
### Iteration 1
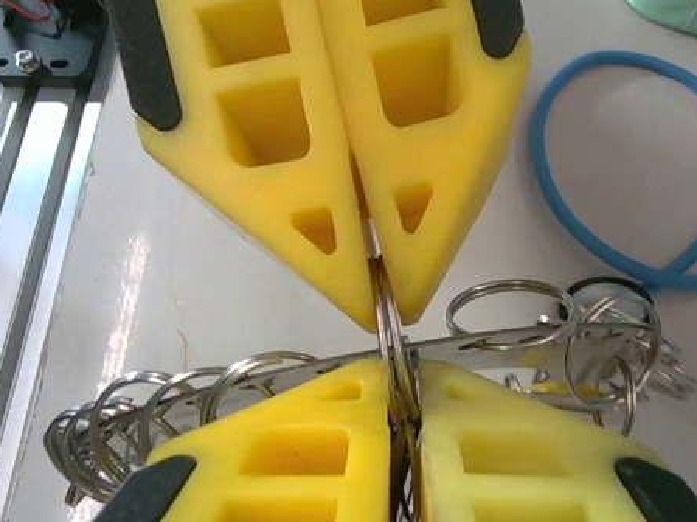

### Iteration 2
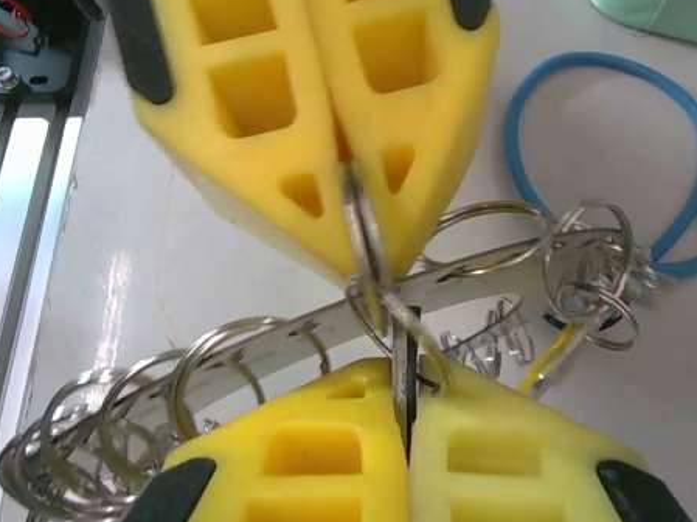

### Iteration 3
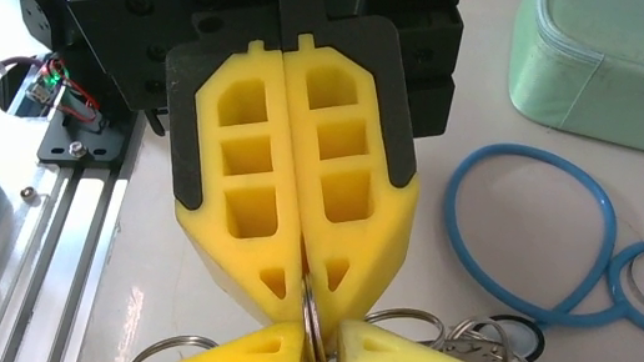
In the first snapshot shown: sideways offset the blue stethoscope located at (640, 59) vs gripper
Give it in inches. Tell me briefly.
6.1 in to the right or so.
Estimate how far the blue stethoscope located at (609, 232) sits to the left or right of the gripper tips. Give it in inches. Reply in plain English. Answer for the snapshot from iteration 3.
For the blue stethoscope located at (609, 232): 8.9 in to the right.
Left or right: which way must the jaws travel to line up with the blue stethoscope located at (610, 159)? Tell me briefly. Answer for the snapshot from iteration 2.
Looks like right.
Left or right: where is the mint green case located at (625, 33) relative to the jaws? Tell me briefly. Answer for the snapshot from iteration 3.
Looks like right.
